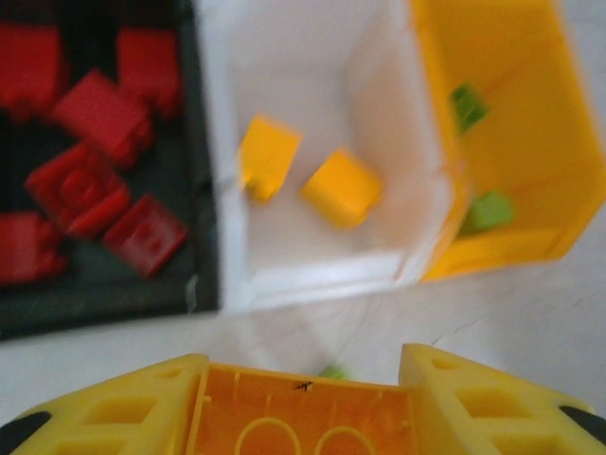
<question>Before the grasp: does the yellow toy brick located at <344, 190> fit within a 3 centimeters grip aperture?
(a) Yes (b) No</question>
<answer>(b)</answer>
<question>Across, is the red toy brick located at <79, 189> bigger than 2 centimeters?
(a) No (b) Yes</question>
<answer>(b)</answer>
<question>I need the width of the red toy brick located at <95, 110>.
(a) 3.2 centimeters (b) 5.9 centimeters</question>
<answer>(a)</answer>
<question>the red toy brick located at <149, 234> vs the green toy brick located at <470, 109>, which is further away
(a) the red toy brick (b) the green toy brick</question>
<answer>(b)</answer>
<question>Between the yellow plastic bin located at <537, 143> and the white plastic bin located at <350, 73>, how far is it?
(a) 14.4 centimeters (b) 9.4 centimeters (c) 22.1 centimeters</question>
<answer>(a)</answer>
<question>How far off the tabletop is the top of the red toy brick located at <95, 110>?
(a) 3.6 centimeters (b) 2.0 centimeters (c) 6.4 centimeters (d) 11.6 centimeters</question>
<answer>(a)</answer>
